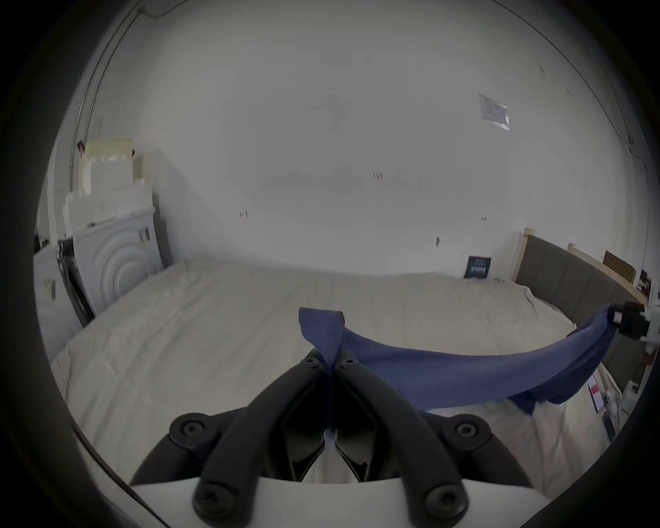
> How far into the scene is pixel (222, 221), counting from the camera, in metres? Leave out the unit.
0.913
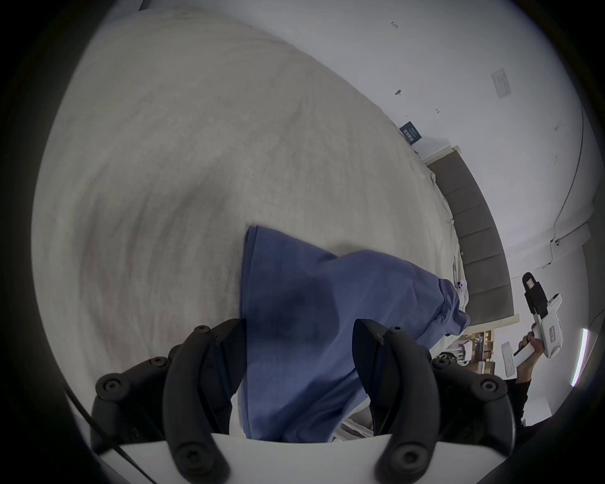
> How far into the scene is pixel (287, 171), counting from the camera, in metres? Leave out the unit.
0.164
